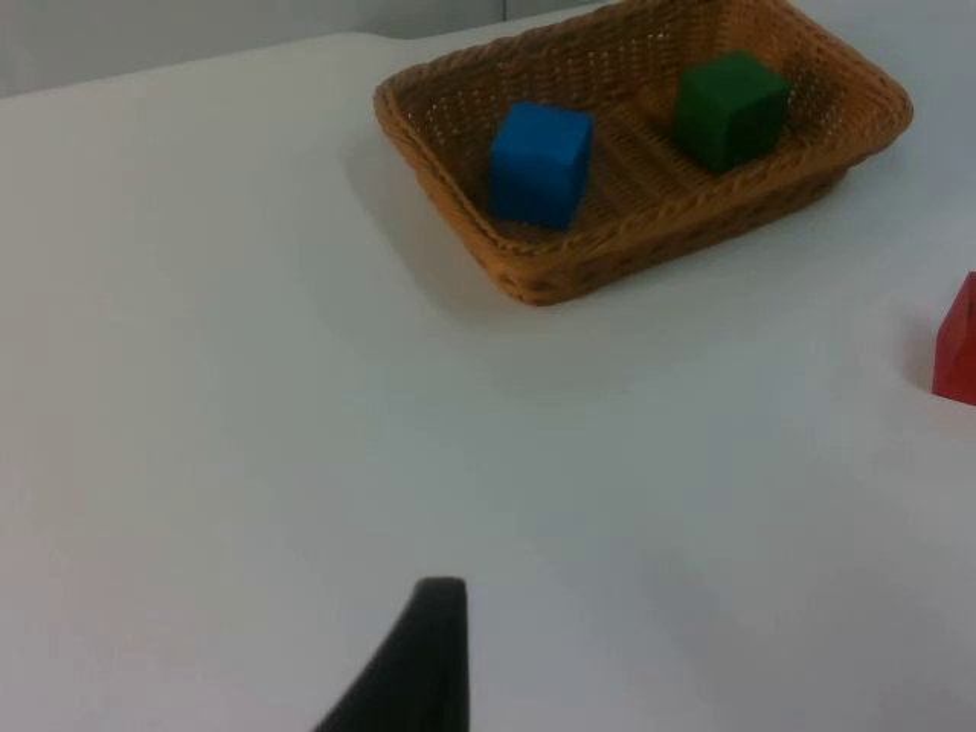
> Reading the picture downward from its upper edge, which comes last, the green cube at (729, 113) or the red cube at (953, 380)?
the red cube
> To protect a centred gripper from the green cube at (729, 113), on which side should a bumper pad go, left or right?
right
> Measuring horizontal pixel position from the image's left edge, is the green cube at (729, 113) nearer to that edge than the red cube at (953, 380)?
yes
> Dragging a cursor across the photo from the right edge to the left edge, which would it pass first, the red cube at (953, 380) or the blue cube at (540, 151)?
the red cube
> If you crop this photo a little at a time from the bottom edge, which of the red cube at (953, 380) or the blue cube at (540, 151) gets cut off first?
the red cube
